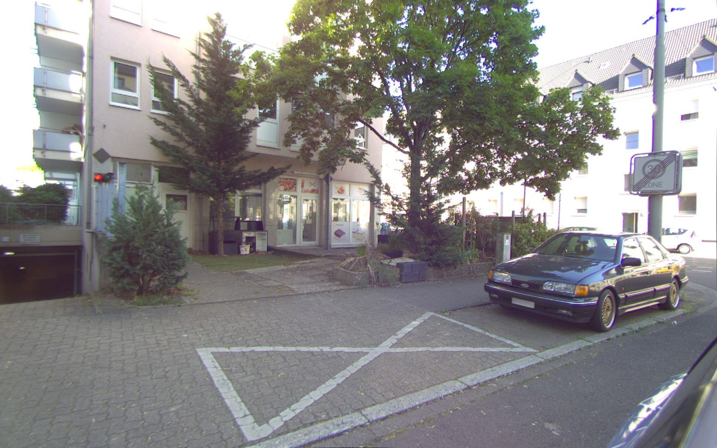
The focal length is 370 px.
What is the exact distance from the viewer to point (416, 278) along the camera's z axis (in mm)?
8357

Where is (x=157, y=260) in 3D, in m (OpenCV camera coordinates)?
(-3.12, 0.63, 5.89)

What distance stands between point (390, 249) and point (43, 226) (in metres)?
17.5

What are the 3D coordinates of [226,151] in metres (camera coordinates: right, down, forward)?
(-4.04, -2.09, 11.78)

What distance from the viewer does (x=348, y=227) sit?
59.0 ft

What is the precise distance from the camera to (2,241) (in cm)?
1665

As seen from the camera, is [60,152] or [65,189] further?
[65,189]

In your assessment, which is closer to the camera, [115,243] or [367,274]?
[115,243]

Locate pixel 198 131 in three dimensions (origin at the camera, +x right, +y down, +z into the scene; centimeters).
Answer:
(-483, -264, 1149)

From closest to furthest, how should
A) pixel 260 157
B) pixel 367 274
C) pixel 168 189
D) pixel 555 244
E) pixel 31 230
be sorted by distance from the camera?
pixel 555 244
pixel 367 274
pixel 168 189
pixel 260 157
pixel 31 230

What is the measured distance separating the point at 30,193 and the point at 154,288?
22480 mm

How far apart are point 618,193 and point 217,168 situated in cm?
2911

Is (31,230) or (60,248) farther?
(60,248)

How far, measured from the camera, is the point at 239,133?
1096 centimetres

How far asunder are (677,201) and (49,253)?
3855cm

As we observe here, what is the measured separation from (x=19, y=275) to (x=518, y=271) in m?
32.0

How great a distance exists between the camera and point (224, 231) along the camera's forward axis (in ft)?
43.5

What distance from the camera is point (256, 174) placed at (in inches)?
496

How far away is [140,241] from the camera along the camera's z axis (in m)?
5.74

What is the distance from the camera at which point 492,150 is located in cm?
1404

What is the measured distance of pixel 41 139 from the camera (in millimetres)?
16784

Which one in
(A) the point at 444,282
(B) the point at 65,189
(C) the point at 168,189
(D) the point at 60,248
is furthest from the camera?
(B) the point at 65,189

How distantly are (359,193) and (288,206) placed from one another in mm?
8219
